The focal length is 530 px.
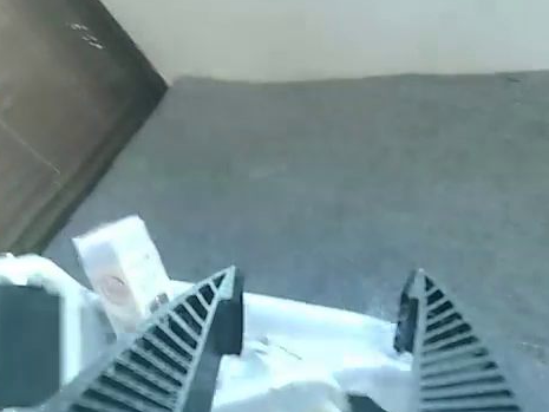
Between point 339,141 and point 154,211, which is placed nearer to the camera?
point 339,141

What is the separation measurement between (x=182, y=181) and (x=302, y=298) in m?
0.236

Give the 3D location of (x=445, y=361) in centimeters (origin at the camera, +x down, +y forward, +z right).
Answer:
(2.8, 9.7, 3.1)

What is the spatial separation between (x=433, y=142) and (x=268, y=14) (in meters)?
0.214

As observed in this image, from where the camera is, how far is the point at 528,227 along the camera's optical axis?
355mm

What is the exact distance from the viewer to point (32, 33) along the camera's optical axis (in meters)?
0.614

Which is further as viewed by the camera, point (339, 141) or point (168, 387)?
point (339, 141)

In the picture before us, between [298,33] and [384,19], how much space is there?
9.9 cm

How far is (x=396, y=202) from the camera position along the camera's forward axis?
0.422 m

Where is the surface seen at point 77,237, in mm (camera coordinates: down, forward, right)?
(37, 626, -229)

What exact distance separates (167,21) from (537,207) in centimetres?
45.1

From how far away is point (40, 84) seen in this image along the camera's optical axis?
2.088ft

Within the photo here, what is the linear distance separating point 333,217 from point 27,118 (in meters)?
0.411

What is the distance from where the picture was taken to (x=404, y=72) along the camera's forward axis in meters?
0.508

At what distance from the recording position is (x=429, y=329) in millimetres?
106

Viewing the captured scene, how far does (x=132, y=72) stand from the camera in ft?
2.307

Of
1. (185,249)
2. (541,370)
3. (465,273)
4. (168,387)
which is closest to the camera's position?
(168,387)

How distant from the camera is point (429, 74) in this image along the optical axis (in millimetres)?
492

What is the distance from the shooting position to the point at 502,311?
13.04 inches

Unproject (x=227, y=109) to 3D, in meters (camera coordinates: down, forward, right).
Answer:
(-0.116, 0.632, -0.056)

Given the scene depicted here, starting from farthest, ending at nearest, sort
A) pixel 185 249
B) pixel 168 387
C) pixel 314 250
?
pixel 185 249, pixel 314 250, pixel 168 387

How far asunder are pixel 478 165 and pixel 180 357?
1.162 ft

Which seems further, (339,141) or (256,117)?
(256,117)
